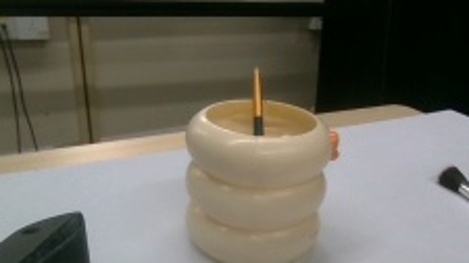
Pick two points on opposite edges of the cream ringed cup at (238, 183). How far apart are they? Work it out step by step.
Physical size ≈ 9.3 cm
Endpoints: (186, 183), (322, 183)
Size in the image = 322 - 186 = 136 px
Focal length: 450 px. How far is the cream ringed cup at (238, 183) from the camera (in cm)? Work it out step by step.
Depth = focal length · physical size / size in the image = 450 · 9.3 / 136 = 30.8 cm
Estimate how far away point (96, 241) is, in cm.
33.9
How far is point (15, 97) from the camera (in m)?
1.346
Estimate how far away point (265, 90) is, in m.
1.891
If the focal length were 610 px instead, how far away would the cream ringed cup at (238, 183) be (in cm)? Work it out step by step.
Depth = focal length · physical size / size in the image = 610 · 9.3 / 136 = 41.7 cm
